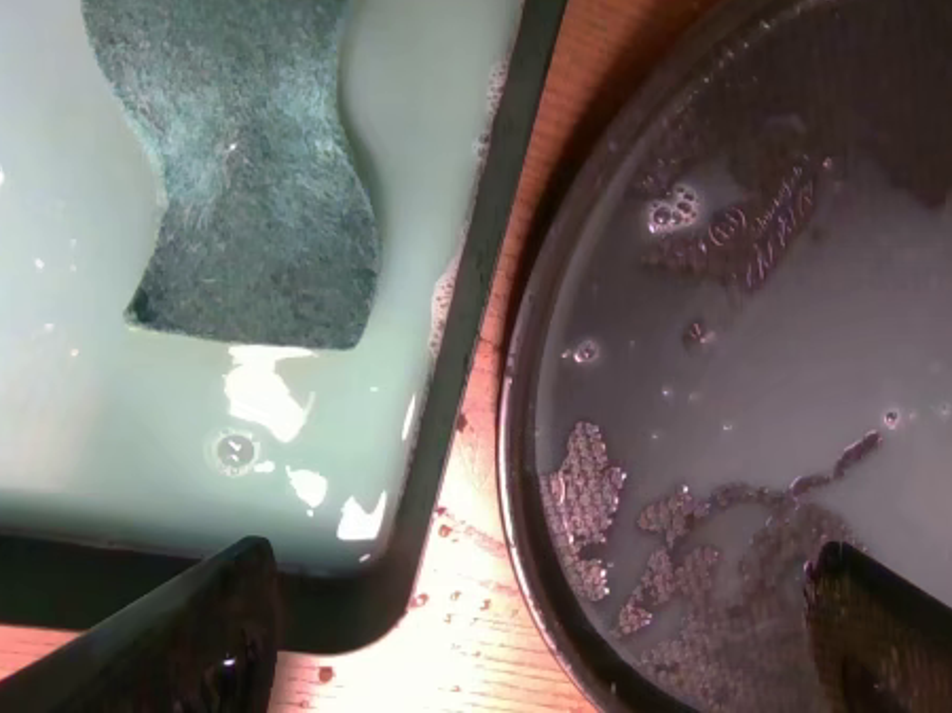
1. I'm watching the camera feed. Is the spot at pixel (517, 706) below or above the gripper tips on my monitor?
Below
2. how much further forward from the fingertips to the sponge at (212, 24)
About 0.128 m
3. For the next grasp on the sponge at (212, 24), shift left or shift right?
Left
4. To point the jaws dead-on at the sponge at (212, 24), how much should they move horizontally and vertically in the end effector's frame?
0.088 m left / 0.066 m up
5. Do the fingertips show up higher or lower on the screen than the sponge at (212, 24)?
Lower
